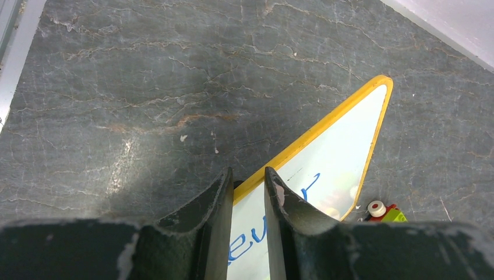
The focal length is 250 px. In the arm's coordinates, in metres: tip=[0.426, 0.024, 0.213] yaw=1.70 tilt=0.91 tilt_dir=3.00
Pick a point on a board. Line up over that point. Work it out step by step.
Board: pixel (321, 165)
Going straight down, the gripper lands at: (246, 172)
Error right in the picture ≈ 0.076 m
Error up in the picture ≈ -0.004 m
Picture right, in the arm's axes = (cos(yaw), sin(yaw)) = (cos(1.70), sin(1.70)) = (-0.129, 0.992)
Picture up, in the arm's axes = (-sin(yaw), cos(yaw)) = (-0.992, -0.129)
Move = error right × picture right + error up × picture up = 0.076 × (-0.129, 0.992) + (-0.004) × (-0.992, -0.129) = (-0.006, 0.076) m
Target = tip + move = (0.426, 0.024) + (-0.006, 0.076) = (0.420, 0.100) m
Length of the move = √((-0.006)² + 0.076²) = 0.076 m
Lined up already (within 0.02 m)? 0.076 ≥ 0.02, so no
